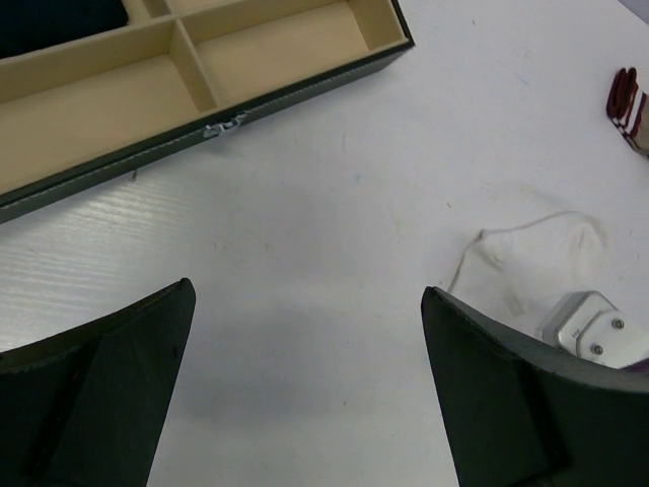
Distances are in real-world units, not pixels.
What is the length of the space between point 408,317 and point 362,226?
95mm

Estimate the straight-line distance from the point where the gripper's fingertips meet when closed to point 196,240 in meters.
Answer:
0.161

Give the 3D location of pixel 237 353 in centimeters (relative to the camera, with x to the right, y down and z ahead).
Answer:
(-6.4, 8.0, 29.6)

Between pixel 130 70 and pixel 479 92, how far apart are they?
32.6 cm

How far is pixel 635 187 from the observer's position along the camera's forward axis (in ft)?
1.734

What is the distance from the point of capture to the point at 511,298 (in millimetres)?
422

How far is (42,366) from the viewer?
7.1 centimetres

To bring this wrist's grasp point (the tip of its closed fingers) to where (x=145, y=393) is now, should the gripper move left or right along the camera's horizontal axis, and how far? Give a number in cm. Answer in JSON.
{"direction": "left", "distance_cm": 4.3}

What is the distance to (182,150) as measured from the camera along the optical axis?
0.281 m

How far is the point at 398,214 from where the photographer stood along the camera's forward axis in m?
0.360

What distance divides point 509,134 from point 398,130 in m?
0.147

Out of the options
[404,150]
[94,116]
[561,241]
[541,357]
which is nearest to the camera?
[541,357]

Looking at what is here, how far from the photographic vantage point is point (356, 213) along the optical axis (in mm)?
341

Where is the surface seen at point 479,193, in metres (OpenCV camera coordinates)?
(0.159, -0.054, 0.404)

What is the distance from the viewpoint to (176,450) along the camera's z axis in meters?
0.276

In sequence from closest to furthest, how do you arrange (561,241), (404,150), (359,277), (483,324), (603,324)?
(483,324) → (603,324) → (359,277) → (404,150) → (561,241)

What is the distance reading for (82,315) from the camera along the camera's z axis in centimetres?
25.3

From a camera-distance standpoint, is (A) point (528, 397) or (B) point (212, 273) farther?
(B) point (212, 273)

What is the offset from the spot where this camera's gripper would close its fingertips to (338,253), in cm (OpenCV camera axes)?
(1.9, -1.2, 18.4)

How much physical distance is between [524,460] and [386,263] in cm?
28.2

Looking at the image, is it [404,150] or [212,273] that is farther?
[404,150]

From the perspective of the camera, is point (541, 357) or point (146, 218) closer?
point (541, 357)

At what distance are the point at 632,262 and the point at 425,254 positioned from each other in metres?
0.351

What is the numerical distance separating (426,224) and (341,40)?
0.586ft

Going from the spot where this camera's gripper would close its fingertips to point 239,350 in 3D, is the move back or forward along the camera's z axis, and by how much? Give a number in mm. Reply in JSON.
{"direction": "forward", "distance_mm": 147}

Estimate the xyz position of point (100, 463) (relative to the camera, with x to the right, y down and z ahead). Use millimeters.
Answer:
(-50, 49, 89)

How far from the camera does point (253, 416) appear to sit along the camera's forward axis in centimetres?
30.0
